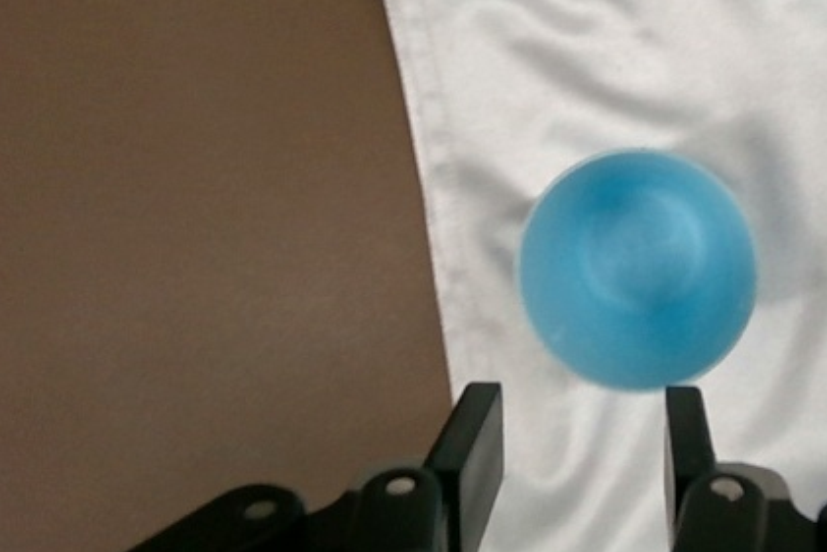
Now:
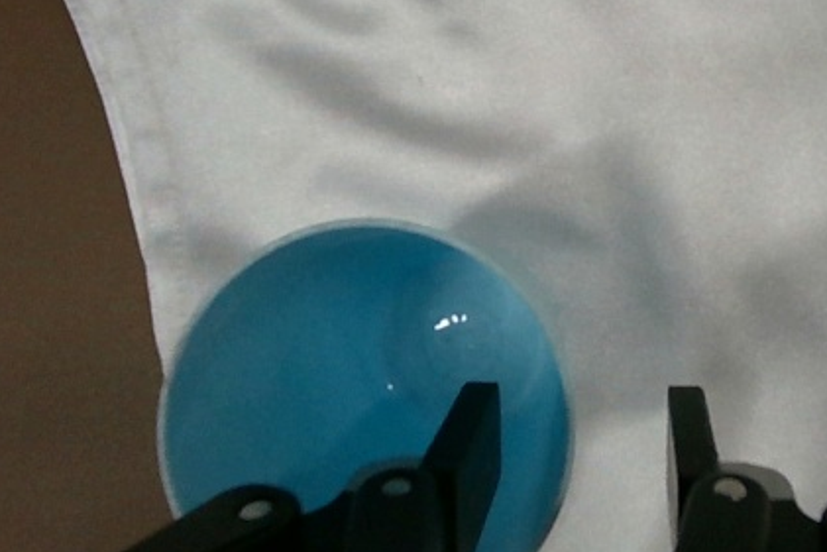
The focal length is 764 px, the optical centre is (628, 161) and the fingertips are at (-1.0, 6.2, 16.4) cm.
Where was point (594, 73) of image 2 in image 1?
[742, 68]
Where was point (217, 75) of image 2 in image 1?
[480, 57]
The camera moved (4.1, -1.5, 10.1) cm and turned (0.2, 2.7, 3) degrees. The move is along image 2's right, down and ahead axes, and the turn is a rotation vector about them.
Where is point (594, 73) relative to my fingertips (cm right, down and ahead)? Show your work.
Match in image 1: (742, 68)
Lens distortion: small
Corrected for the turn = (742, 68) rotated by (-0.2, -2.7, -3) degrees = (700, 66)
Parallax in x = 700 - 594 = 106 px
Pixels from centre = 700 - 628 = 72 px
Depth = (focal length × move right - pixels from centre × move ahead) / parallax = (764 × 4.1 - 72 × 10.1) / 106 = (3132.4 - 727.2) / 106 = 2405.2 / 106 = 22.7 cm
Right of the camera = (x - centre x) × depth / focal length = (594 - 628) × 22.7 / 764 = -1.0 cm
Down from the camera = (y - centre y) × depth / focal length = (73 - 161) × 22.7 / 764 = -2.6 cm
From the fingertips = (right, down, depth) - fingertips = (-1.0, -2.6, 22.7) - (-1.0, 6.2, 16.4) = (0.0, -8.8, 6.3) cm
Between the fingers? no
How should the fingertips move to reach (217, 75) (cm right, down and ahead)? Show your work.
Match in image 1: (480, 57)
Lens distortion: small
Corrected for the turn = (480, 57) rotated by (-0.2, -2.7, -3) degrees = (437, 68)
Parallax in x = 437 - 217 = 220 px
Pixels from centre = 437 - 628 = -191 px
Depth = (focal length × move right - pixels from centre × move ahead) / parallax = (764 × 4.1 - (-191) × 10.1) / 220 = (3132.4 - (-1929.1)) / 220 = 5061.5 / 220 = 23.0 cm
Right of the camera = (x - centre x) × depth / focal length = (217 - 628) × 23.0 / 764 = -12.4 cm
Down from the camera = (y - centre y) × depth / focal length = (75 - 161) × 23.0 / 764 = -2.6 cm
From the fingertips = (right, down, depth) - fingertips = (-12.4, -2.6, 23.0) - (-1.0, 6.2, 16.4) = (-11.4, -8.8, 6.6) cm
Between the fingers? no
